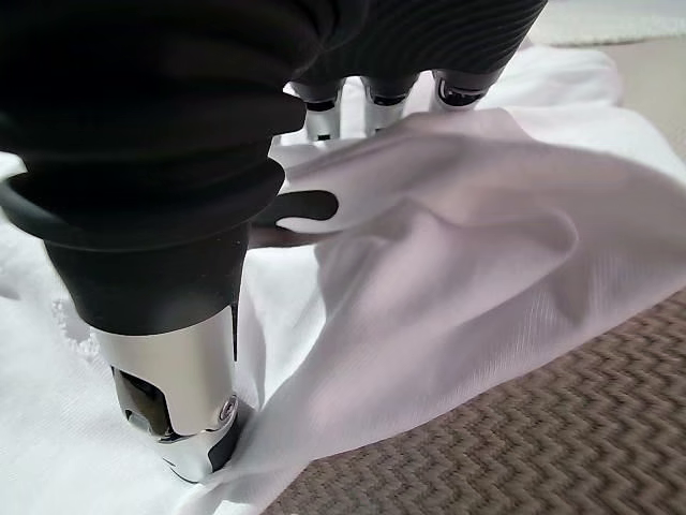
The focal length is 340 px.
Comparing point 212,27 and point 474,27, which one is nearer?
point 212,27

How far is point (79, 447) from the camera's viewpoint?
11.0cm

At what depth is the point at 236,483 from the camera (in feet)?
0.314

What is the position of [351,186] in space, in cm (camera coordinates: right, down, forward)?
(0.8, -3.4, 13.1)

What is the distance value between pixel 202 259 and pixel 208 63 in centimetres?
3.0

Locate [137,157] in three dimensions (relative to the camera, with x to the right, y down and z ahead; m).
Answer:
(-0.026, -0.016, 0.047)

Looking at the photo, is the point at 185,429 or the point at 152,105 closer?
the point at 152,105

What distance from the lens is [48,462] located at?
0.108m

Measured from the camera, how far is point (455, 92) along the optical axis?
0.371 ft

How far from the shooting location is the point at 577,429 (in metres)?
0.082

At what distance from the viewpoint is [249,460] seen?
96mm

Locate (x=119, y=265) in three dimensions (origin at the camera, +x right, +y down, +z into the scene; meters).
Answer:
(-0.034, -0.001, 0.056)

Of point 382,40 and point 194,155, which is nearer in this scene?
point 194,155

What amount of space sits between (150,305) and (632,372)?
4.45 inches

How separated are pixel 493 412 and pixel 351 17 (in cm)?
9.2

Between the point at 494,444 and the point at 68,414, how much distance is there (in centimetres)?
13.2

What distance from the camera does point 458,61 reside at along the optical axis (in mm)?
92

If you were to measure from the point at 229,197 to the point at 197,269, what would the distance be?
1.4 centimetres

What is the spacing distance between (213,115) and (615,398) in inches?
4.24

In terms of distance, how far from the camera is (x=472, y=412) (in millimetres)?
87

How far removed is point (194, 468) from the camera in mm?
95
